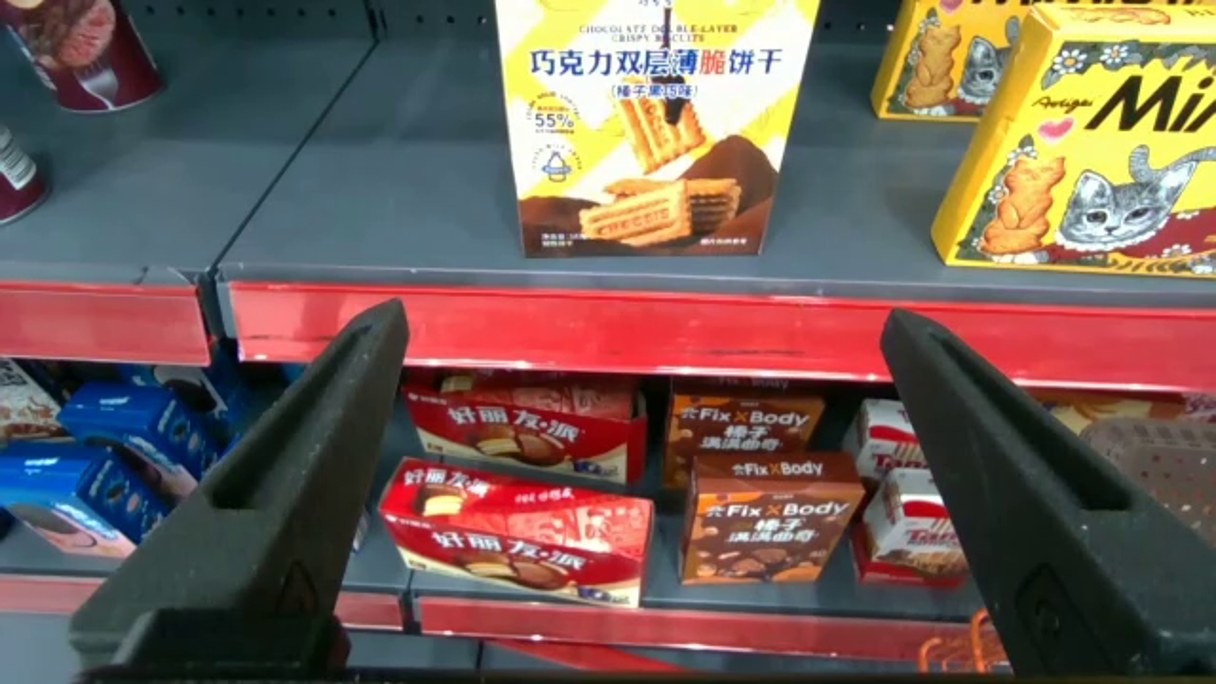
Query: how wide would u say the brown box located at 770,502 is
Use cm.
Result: 13.9 centimeters.
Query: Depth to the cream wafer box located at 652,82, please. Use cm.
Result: 24.4 centimeters.
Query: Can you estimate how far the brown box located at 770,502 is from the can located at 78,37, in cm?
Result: 58.1 centimeters.
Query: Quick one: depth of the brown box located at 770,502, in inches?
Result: 20.1 inches.
